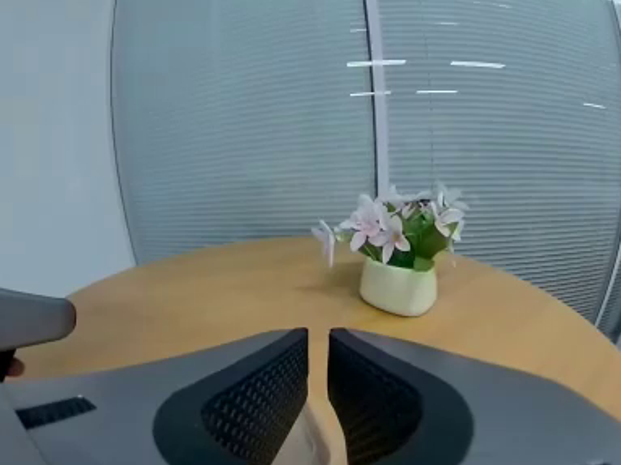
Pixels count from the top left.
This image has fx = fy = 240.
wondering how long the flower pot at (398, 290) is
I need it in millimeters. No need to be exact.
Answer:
~121 millimetres
